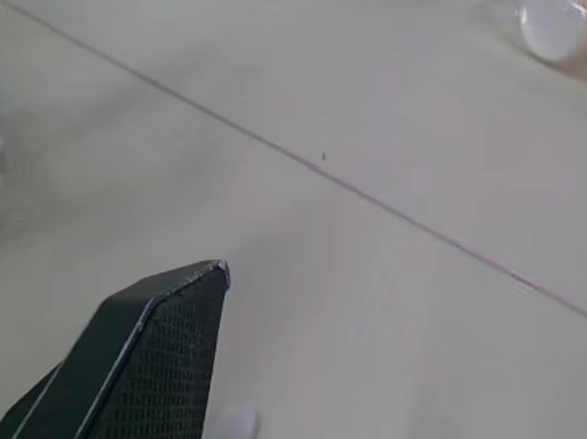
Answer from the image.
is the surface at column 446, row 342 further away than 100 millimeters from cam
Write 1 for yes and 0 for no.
1
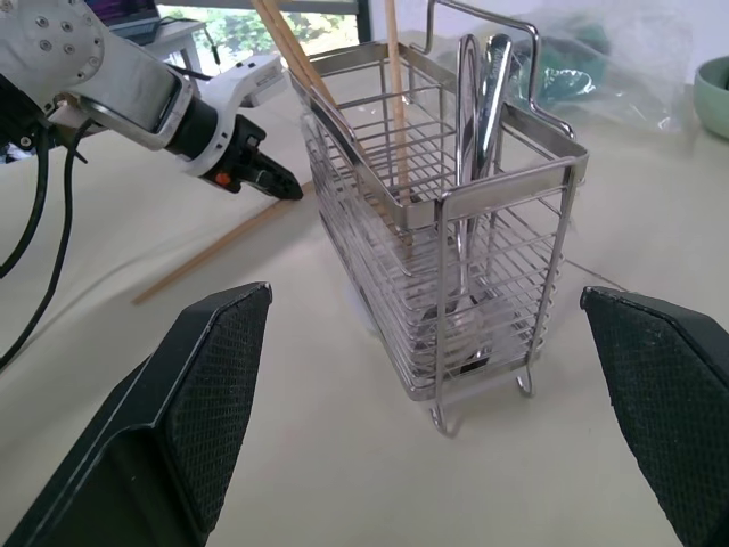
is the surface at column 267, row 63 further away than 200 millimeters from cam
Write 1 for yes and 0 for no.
1
